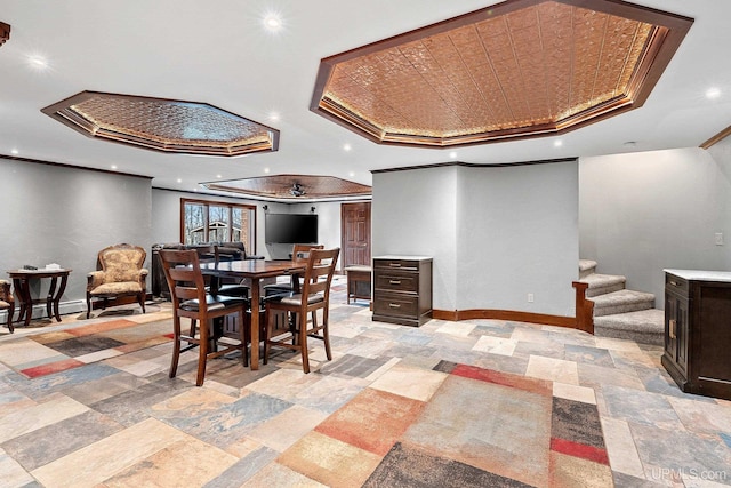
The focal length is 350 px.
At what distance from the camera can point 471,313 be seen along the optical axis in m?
5.09

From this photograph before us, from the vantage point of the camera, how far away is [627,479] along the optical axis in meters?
1.71

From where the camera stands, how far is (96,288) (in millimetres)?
5082

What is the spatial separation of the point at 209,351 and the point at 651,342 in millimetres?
4781

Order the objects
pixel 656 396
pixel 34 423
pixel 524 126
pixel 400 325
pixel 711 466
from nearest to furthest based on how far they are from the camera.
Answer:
pixel 711 466 → pixel 34 423 → pixel 656 396 → pixel 524 126 → pixel 400 325

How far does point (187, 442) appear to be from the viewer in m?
1.98

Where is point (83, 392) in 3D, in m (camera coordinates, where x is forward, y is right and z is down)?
(2.62, -2.10, 1.11)

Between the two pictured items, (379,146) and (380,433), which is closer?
(380,433)

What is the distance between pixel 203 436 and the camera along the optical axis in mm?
2055

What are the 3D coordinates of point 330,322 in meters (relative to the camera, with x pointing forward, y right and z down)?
(4.82, -0.48, 1.08)

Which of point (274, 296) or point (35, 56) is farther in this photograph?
point (274, 296)

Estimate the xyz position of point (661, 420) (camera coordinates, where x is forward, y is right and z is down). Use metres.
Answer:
(2.30, 1.94, 1.15)

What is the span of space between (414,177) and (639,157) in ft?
10.2

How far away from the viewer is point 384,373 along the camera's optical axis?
3.04 meters

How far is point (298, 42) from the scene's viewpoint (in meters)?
1.97

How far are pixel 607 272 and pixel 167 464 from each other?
5745mm

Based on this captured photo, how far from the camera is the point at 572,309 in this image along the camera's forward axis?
15.3 feet

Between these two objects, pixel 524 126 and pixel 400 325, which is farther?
pixel 400 325

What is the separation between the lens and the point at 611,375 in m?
3.05

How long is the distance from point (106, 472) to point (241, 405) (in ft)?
2.67

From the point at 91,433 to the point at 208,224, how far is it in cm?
753

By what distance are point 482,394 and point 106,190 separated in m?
6.34

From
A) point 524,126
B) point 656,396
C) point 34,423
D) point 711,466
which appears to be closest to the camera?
point 711,466
